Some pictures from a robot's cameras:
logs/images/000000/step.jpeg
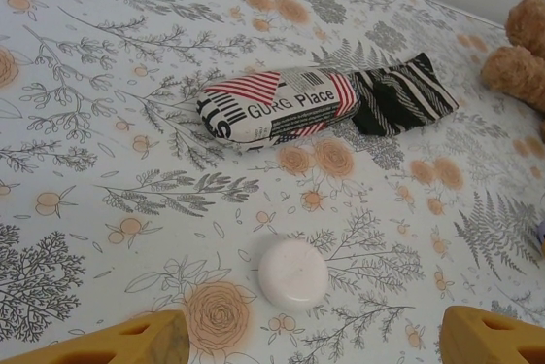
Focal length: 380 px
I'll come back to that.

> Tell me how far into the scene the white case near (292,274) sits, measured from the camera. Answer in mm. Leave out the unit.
252
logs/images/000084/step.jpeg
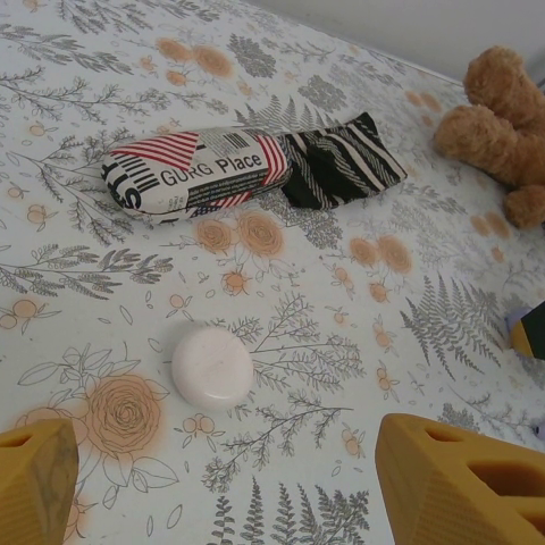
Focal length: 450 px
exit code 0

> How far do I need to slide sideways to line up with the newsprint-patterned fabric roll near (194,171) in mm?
20 left
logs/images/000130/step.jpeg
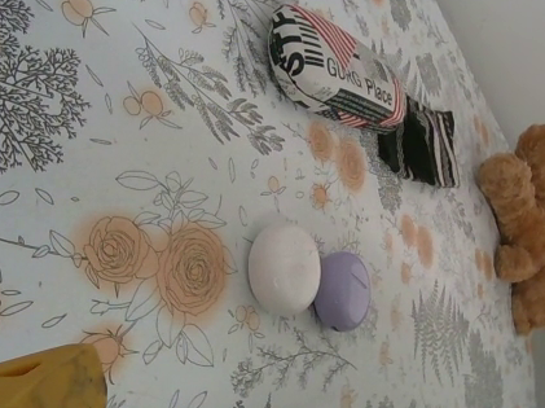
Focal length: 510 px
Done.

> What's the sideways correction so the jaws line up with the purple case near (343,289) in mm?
2 left
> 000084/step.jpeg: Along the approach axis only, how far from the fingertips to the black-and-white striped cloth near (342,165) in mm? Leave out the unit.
356
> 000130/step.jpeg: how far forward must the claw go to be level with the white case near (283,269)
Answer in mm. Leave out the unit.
145
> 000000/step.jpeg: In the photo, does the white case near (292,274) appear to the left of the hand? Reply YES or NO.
YES.
